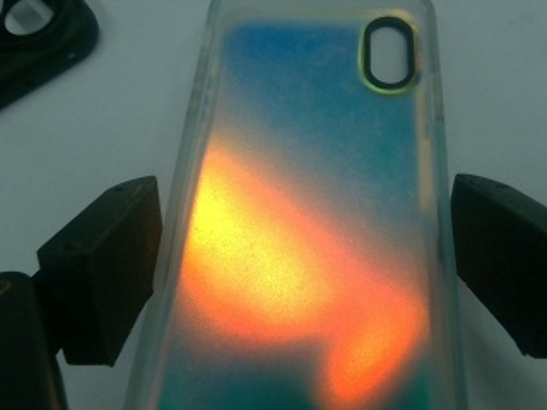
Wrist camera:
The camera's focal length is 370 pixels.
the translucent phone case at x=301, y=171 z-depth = 9.4cm.
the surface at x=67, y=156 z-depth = 12.1cm.
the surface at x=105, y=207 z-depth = 7.5cm.
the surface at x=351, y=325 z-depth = 7.9cm.
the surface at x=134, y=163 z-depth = 11.9cm.
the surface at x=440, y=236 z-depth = 8.5cm.
